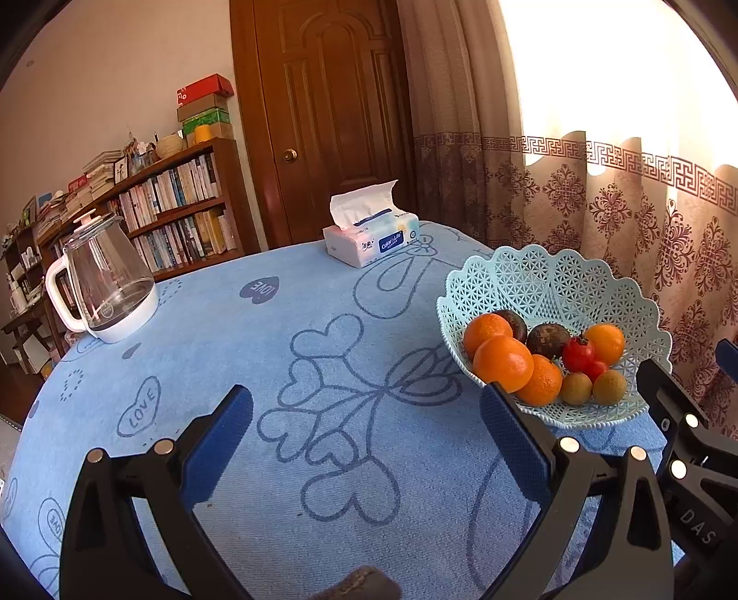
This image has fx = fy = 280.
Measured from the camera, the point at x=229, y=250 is 118.0 centimeters away.
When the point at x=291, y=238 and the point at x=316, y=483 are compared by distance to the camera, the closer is the point at x=316, y=483.
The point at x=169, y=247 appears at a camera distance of 114.4 centimeters.
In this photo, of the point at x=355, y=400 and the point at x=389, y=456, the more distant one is the point at x=355, y=400.
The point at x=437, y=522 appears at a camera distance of 12.4 centimeters.
